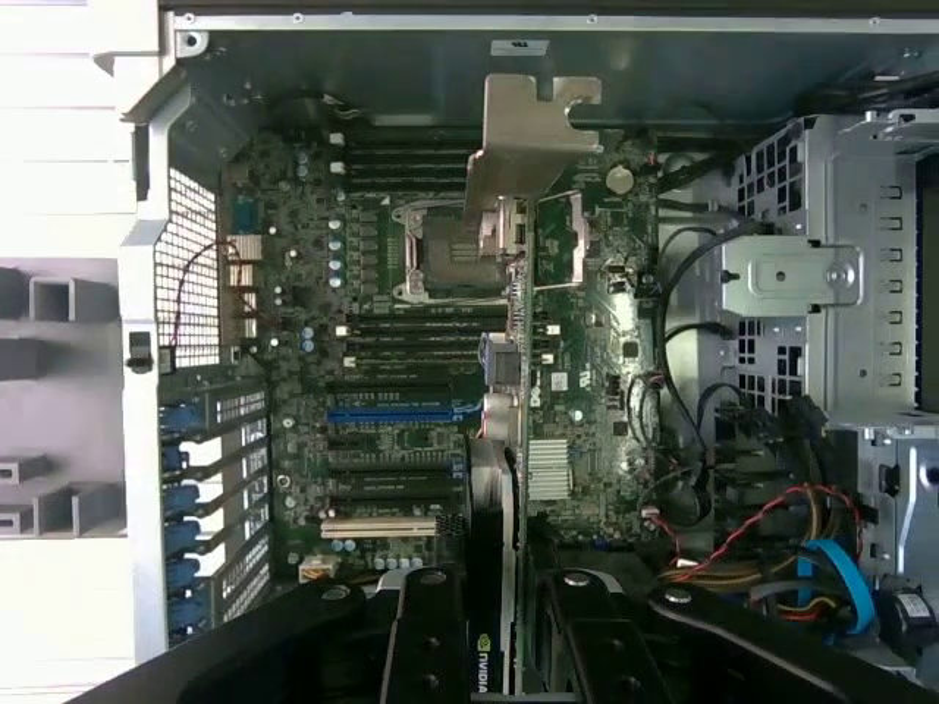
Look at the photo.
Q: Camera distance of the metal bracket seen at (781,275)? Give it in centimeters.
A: 34.7 centimeters or so.
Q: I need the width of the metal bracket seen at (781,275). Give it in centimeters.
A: Close to 4.8 centimeters.
